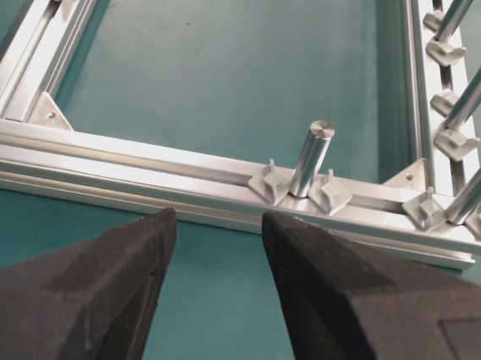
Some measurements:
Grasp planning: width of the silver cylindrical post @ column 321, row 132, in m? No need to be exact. About 0.01 m across.
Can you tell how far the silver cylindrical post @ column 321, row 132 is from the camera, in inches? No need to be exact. Close to 10 in.
